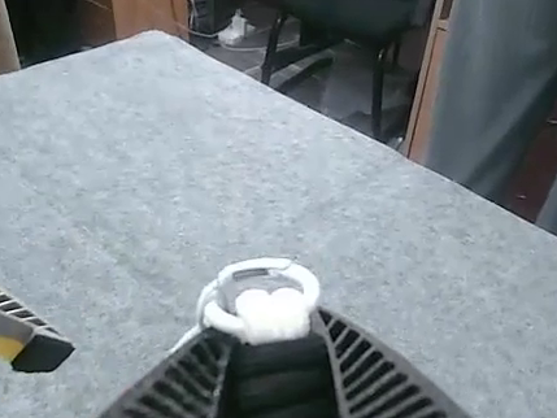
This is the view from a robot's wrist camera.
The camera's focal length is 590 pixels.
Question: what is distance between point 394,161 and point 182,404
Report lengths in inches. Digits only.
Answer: 18.0

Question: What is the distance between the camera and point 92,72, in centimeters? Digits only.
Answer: 61.5

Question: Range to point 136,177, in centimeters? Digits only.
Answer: 49.7

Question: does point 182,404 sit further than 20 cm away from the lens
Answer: No

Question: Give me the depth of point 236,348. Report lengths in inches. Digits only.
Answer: 4.6

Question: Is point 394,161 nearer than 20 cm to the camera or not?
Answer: No

